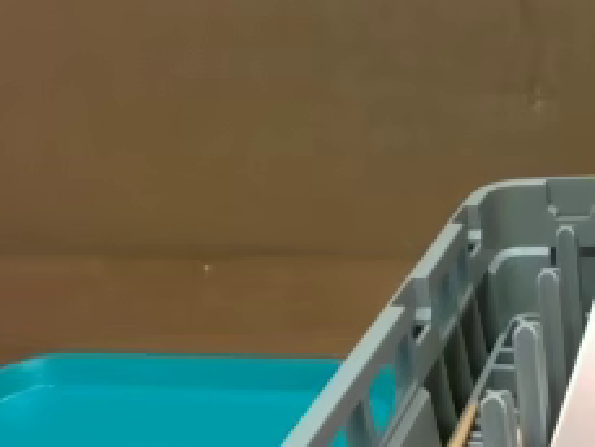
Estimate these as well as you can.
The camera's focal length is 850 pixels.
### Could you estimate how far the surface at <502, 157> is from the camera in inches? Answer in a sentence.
The range from the camera to the surface at <502, 157> is 23.8 inches.

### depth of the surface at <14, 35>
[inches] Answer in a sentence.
The scene depth at the surface at <14, 35> is 30.5 inches.

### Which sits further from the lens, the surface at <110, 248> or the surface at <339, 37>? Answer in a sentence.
Looking at the surface at <339, 37> and the surface at <110, 248>, the one further back is the surface at <110, 248>.

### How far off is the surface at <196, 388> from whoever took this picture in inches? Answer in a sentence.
Measured from the camera, the surface at <196, 388> is 21.1 inches away.

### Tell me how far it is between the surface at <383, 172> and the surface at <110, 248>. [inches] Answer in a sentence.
The 3D distance between the surface at <383, 172> and the surface at <110, 248> comes to 11.6 inches.

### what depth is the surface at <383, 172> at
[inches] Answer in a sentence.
From the lens, the surface at <383, 172> is about 25.8 inches away.

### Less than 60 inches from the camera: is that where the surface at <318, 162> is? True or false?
True

